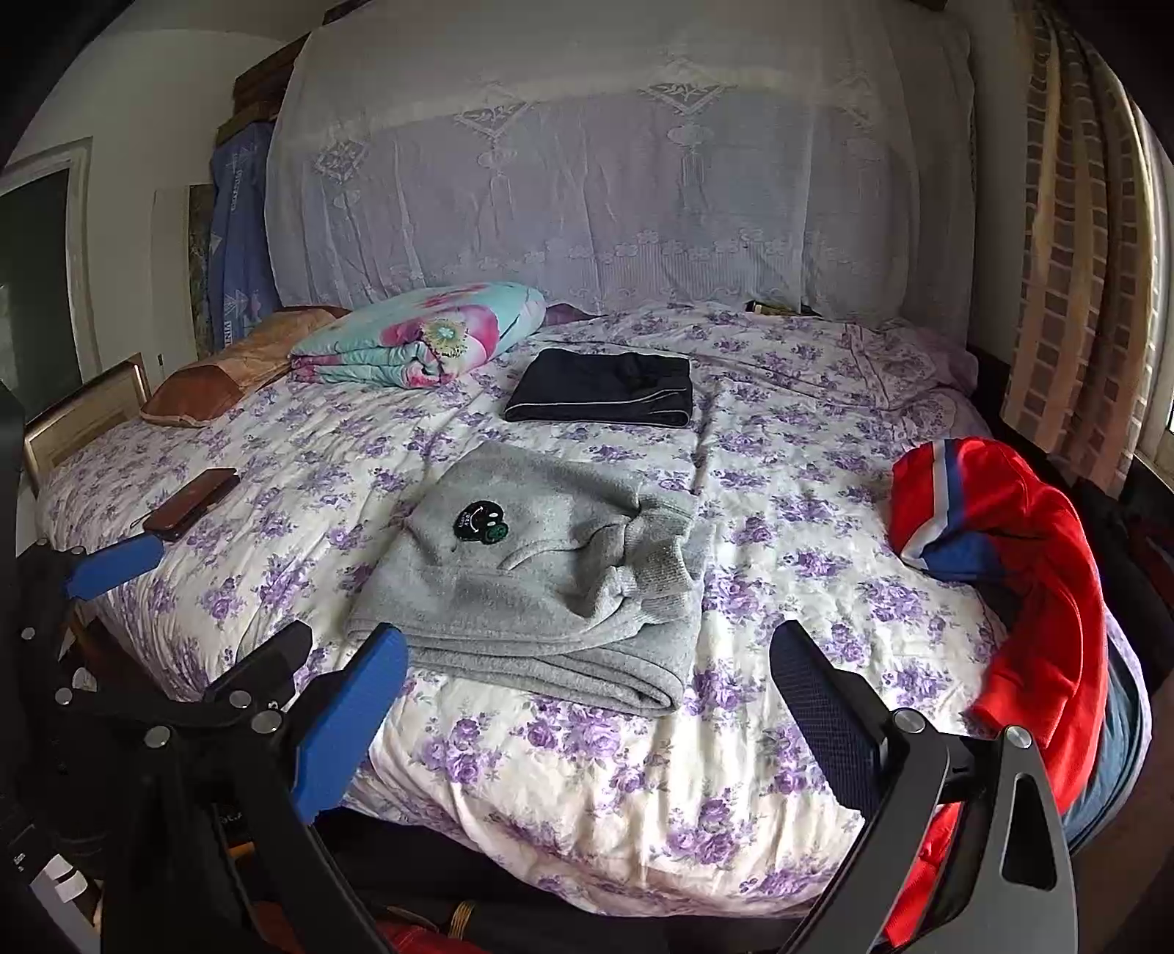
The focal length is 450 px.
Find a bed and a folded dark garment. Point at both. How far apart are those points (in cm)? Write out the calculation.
Bed: at (734, 823), depth ≈ 20.3 cm
Folded dark garment: at (602, 397), depth ≈ 65.2 cm
Gap across the image ≈ 34.3 cm
Depth gap = 65.2 - 20.3 = 44.9 cm
Straight-line distance = √(gap across the image² + depth gap²) = √(34.3² + 44.9²) = 56.5 cm
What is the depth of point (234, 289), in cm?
113.6
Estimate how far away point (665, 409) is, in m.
0.62
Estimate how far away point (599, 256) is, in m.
0.93
